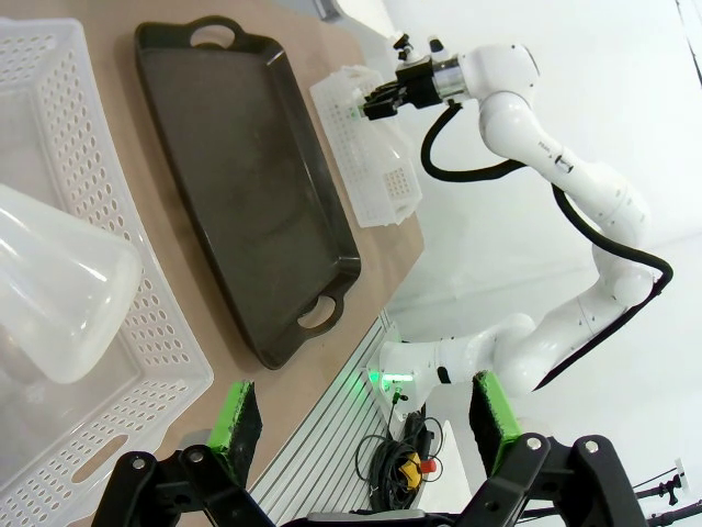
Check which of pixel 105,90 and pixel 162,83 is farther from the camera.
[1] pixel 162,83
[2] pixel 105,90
1
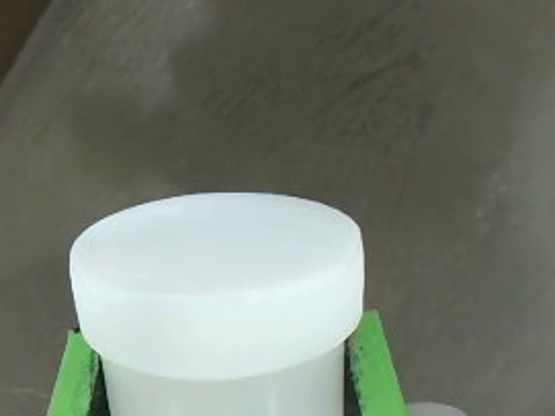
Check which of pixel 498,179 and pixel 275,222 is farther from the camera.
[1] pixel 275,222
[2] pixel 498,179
2
